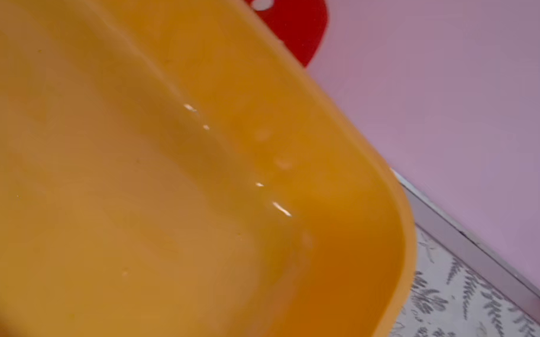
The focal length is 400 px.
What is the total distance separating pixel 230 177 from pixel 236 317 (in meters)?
0.084

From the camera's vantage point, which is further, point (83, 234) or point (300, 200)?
point (300, 200)

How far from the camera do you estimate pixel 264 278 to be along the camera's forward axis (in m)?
0.259

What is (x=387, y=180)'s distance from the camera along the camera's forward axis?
24.3 centimetres

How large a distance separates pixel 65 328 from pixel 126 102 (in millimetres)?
135

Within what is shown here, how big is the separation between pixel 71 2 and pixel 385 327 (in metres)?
0.252

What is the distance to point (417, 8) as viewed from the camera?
298 millimetres

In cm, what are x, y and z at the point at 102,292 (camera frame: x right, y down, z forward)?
(-9.4, 6.5, 20.4)

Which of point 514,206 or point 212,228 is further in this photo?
point 514,206

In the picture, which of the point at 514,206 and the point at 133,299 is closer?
the point at 133,299

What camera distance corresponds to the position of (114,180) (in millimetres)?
226

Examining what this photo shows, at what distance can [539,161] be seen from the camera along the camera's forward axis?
0.345 meters

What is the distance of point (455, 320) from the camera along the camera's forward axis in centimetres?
32.7

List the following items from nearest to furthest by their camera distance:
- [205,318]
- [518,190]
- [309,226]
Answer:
[205,318]
[309,226]
[518,190]

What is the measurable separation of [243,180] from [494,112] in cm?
17.4

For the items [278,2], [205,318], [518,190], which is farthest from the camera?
[518,190]

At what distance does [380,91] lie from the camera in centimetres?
34.8

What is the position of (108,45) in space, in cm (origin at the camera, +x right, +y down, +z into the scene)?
(-10.3, -7.4, 24.9)

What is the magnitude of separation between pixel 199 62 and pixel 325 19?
11.1cm

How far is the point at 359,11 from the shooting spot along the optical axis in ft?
1.017

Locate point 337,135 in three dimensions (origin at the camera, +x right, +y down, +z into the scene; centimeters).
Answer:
(3.3, -1.5, 24.4)

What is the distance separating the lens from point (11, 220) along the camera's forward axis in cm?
19.0

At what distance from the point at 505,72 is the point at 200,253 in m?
0.215
